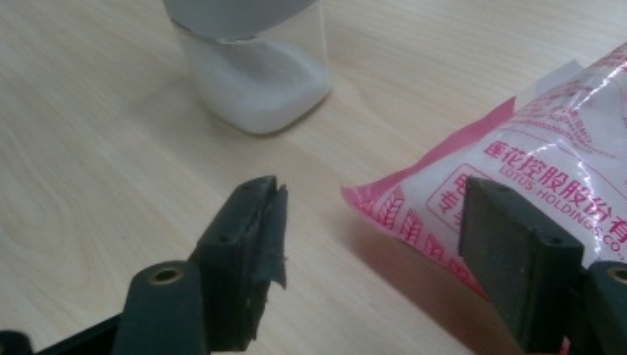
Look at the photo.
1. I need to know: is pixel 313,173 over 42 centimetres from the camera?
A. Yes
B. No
B
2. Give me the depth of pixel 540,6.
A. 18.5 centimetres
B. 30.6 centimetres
B
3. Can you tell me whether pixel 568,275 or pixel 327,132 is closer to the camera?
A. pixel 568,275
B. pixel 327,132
A
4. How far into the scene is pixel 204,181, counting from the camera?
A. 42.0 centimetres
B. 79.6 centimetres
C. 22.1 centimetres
C
